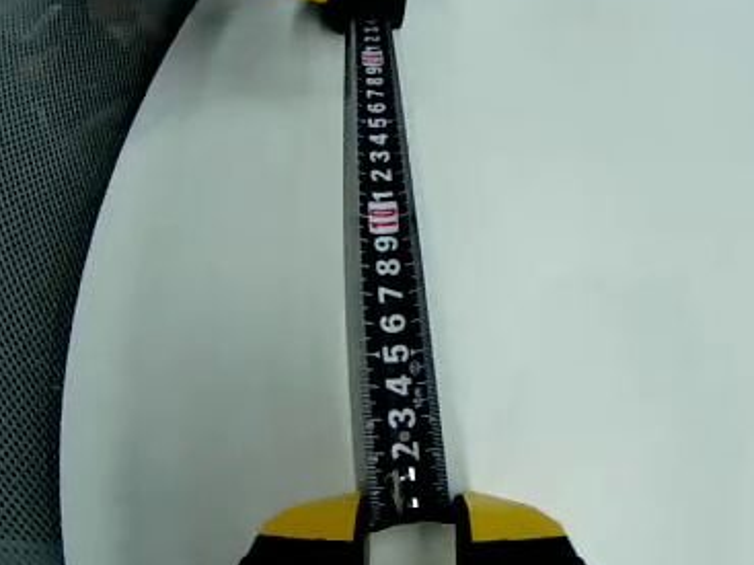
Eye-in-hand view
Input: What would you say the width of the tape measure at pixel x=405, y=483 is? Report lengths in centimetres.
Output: 2.3 cm.
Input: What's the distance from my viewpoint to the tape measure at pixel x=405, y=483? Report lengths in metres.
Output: 0.112 m.
